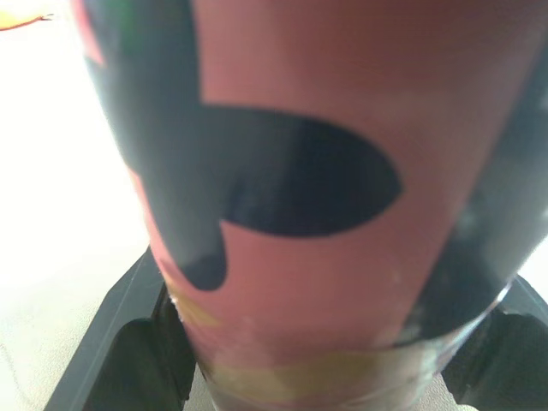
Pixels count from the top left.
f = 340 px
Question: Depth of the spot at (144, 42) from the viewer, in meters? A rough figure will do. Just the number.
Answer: 0.04

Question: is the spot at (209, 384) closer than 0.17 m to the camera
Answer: Yes.

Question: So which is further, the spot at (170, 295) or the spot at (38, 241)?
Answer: spot at (38, 241)

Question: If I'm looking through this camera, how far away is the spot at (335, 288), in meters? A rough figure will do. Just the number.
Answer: 0.05

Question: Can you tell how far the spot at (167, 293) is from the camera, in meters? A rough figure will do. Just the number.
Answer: 0.06

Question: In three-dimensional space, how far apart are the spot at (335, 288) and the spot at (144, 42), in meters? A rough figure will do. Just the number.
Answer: 0.04

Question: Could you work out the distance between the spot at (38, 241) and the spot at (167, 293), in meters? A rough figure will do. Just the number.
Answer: 0.09

